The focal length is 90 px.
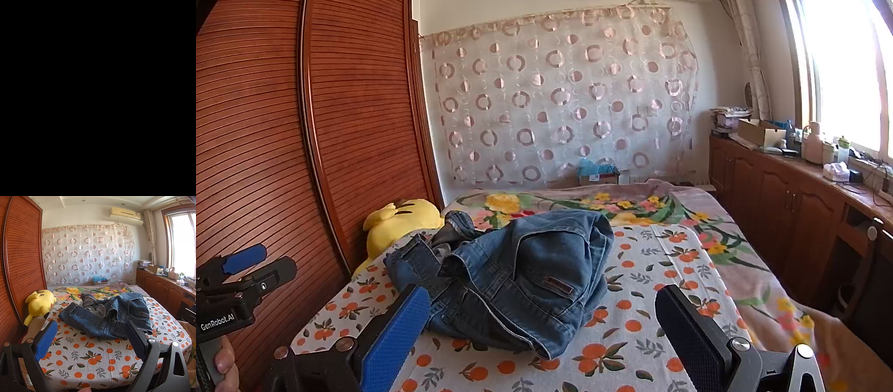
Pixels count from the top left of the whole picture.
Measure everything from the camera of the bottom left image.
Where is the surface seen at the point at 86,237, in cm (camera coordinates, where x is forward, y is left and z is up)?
(180.8, 25.0, 129.2)

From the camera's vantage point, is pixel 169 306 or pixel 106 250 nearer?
pixel 169 306

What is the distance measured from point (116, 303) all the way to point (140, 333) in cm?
27.9

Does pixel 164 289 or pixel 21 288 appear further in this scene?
pixel 164 289

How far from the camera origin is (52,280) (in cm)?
204.2

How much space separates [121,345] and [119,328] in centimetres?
6.1

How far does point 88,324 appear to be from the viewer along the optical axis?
315 mm

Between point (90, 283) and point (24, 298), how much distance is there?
1.653 m

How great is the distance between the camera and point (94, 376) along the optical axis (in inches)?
6.74

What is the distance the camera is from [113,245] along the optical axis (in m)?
1.968

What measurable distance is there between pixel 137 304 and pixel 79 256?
1928mm

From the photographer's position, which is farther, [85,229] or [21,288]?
[85,229]

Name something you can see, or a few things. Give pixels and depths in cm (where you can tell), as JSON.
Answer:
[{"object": "blue jeans", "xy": [105, 316], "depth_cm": 31.7}, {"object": "orange-print sheet", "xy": [93, 358], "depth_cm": 22.5}, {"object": "cardboard box", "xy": [100, 282]}]

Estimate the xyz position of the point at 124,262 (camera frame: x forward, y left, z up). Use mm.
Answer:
(2144, -661, 776)

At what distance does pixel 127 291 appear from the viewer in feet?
4.526

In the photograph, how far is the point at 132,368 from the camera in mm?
184

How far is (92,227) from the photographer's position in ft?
5.680

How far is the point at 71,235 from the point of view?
173.2cm
